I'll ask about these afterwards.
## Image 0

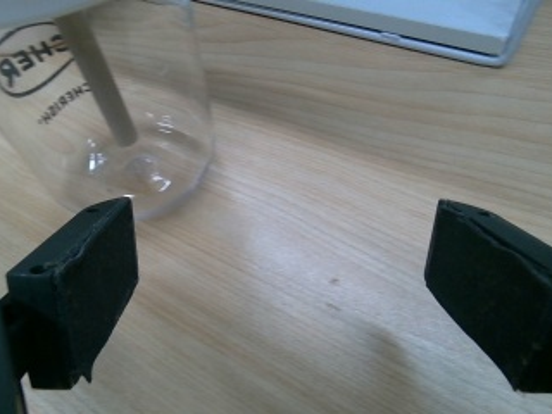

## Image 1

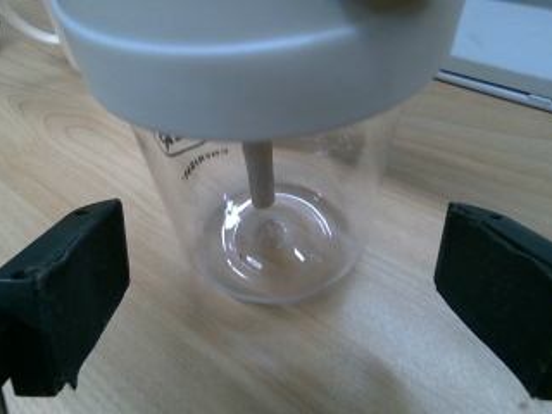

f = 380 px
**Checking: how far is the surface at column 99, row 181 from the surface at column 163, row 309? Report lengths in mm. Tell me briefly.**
81 millimetres

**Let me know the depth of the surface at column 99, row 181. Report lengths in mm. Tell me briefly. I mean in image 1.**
Roughly 180 millimetres from the viewpoint.

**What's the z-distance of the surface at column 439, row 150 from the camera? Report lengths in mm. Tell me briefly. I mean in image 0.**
Looks like 166 millimetres.

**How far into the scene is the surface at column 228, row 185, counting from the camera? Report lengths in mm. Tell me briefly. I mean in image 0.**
Roughly 159 millimetres.

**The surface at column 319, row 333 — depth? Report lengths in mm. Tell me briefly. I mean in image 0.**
120 millimetres.

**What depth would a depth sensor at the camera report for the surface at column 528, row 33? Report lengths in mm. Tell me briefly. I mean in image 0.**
219 millimetres or so.

